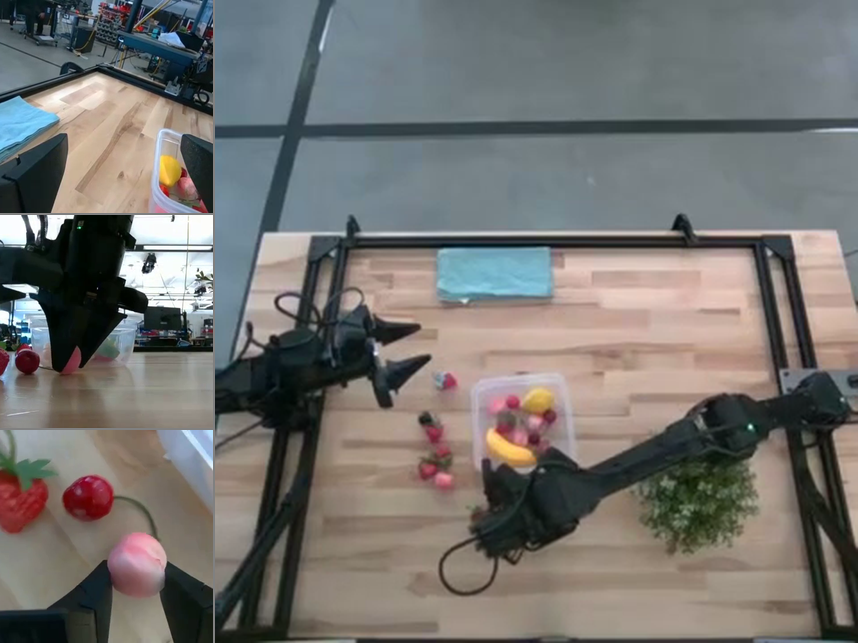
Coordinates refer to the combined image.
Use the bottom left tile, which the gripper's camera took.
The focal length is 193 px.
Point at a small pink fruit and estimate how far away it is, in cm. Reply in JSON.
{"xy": [137, 563], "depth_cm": 8.6}
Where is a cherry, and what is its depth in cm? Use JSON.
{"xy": [88, 497], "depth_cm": 9.8}
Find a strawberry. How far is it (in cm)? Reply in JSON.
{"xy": [13, 497], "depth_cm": 9.4}
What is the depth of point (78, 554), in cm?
11.1
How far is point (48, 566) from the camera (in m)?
0.108
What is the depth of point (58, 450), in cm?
10.8
